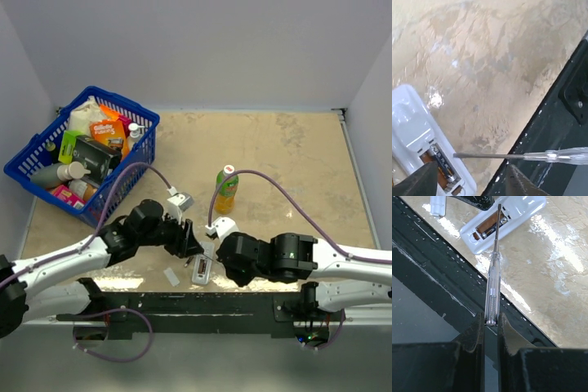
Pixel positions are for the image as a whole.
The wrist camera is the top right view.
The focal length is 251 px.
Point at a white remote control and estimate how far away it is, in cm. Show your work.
Position in the image: (413, 137)
Edge pixels: (402, 167), (444, 135)
Size in pixels = √((444 - 402)² + (167 - 135)²) = 53 px
True size ≈ 4.8 cm
Depth = focal length × true size / size in pixels = 251 × 4.8 / 53 = 22.7 cm
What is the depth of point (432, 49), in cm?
25.2
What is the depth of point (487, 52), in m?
0.295
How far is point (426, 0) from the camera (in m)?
0.250
